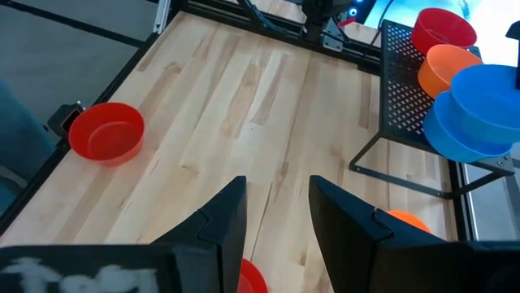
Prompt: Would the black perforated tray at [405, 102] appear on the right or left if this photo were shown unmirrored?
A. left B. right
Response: B. right

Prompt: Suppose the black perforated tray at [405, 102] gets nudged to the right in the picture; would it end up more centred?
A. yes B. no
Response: B. no

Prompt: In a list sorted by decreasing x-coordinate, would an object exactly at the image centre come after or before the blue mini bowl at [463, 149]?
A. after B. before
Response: A. after

